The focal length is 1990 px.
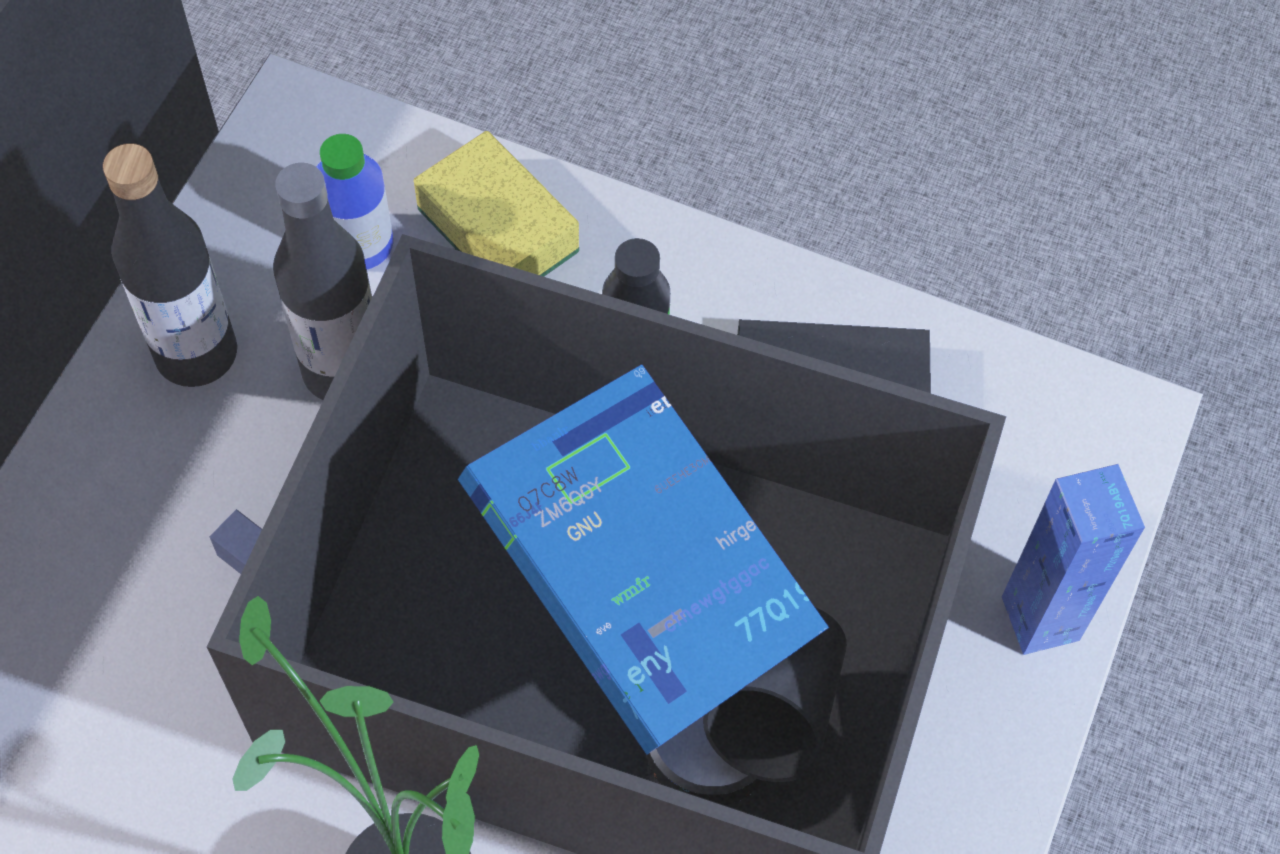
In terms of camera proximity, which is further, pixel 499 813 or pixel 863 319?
pixel 863 319

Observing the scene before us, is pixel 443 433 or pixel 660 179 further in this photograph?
pixel 660 179

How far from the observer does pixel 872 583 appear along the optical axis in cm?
135.4

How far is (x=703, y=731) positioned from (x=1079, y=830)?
1.032 metres

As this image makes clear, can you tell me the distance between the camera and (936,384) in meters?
1.430

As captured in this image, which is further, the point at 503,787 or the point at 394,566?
the point at 394,566

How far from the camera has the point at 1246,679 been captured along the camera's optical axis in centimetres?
225.2

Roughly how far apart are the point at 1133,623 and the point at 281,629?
1.300 meters

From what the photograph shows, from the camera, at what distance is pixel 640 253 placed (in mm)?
1308

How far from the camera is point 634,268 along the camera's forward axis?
1.303 meters

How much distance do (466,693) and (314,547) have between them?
0.142 meters

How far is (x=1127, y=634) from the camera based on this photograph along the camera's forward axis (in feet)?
7.465

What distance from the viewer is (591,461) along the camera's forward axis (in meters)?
1.197

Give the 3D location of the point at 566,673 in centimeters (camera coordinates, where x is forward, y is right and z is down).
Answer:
(132.0, -4.9, 16.3)

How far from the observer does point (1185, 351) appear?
2.450 meters

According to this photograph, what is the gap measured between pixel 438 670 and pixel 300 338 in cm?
24.2

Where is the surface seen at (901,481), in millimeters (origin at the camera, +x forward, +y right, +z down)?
(1326, 174, 36)

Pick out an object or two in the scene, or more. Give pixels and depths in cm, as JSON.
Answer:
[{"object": "bottle", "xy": [317, 277], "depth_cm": 127.9}, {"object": "cup", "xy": [772, 724], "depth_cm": 126.3}]
